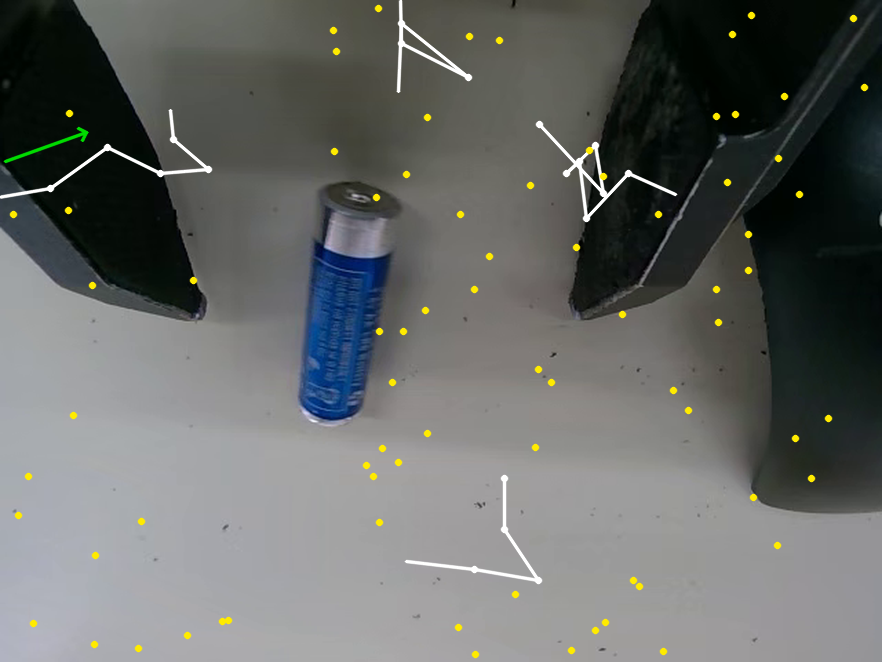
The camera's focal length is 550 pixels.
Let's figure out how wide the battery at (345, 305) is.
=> 1.3 cm
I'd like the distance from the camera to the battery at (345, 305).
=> 10.0 cm
